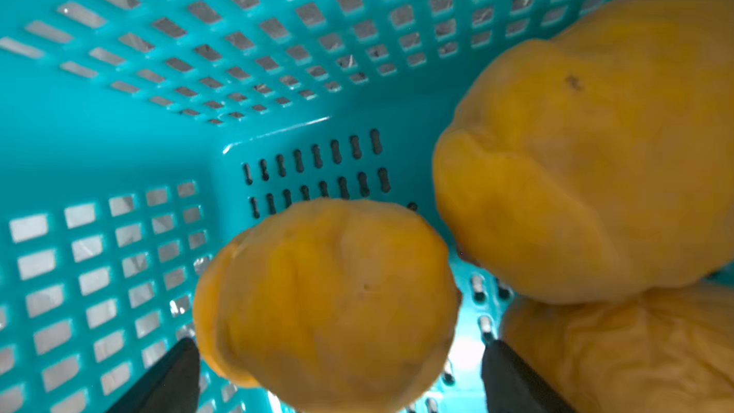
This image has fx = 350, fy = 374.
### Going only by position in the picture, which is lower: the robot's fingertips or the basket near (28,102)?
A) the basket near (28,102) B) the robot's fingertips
B

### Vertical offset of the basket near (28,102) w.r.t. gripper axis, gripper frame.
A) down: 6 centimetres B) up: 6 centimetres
B

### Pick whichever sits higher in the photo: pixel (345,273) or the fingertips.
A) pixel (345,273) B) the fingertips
A

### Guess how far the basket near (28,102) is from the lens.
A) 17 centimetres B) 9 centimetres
B

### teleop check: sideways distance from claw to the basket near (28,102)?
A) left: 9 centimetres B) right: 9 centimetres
A

